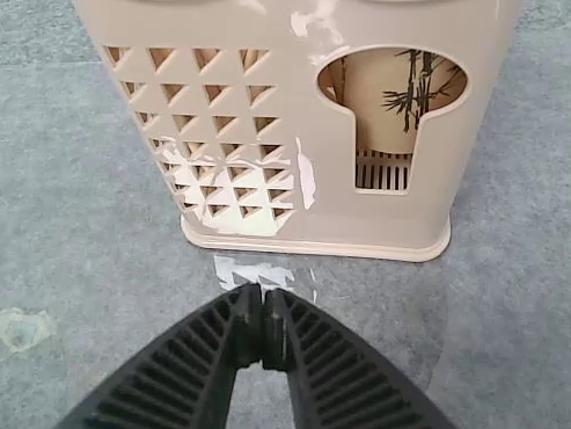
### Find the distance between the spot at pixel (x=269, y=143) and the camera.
0.20 m

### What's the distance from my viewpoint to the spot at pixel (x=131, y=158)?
0.32 m

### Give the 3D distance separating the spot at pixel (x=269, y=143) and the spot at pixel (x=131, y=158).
0.15 m

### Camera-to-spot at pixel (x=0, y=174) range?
0.32 m

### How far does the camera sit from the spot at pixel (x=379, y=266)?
0.26 m

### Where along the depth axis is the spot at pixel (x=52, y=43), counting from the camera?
0.38 m

